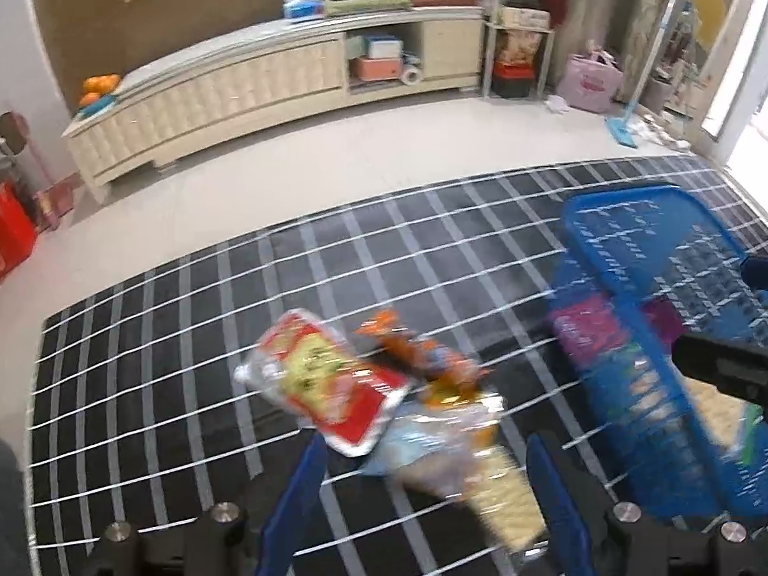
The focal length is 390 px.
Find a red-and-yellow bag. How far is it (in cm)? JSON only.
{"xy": [322, 389], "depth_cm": 30.2}
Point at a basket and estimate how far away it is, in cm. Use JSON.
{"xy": [641, 217], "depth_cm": 30.8}
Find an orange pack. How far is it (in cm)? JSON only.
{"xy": [418, 351], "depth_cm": 31.3}
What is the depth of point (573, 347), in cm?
31.5
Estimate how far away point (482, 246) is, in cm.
41.0
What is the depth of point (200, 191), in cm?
114.1
